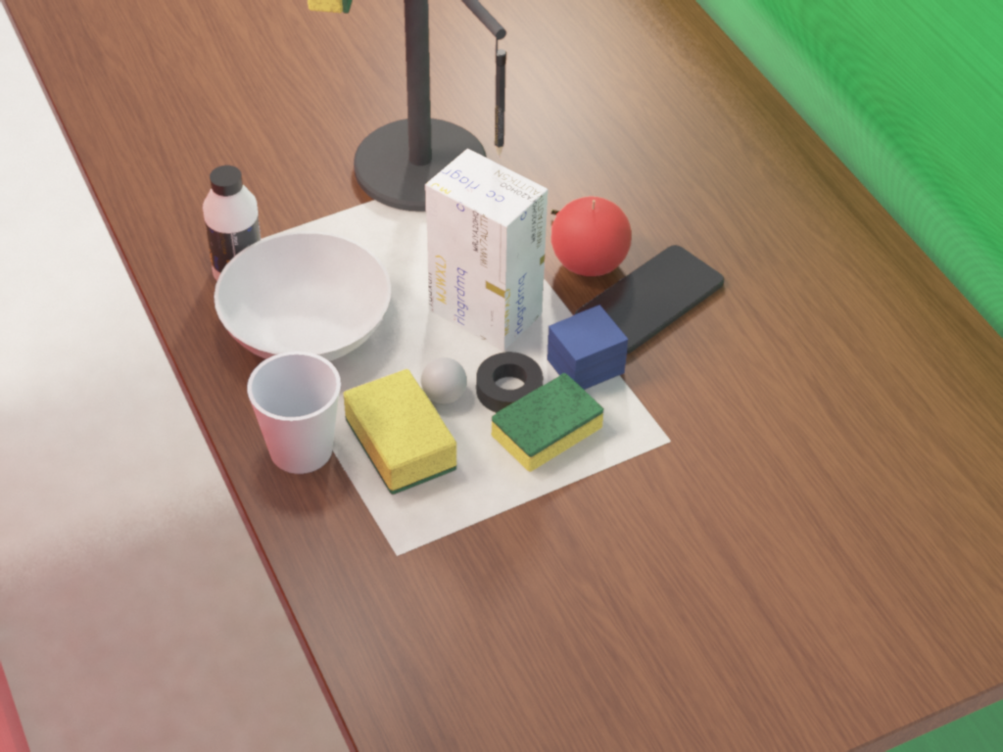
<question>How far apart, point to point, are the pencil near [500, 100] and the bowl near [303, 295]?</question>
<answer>0.9 feet</answer>
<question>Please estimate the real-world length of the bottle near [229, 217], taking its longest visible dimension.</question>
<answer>0.3 feet</answer>
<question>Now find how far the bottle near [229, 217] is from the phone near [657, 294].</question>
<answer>1.4 feet</answer>
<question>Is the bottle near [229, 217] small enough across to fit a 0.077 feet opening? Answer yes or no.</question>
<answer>No</answer>
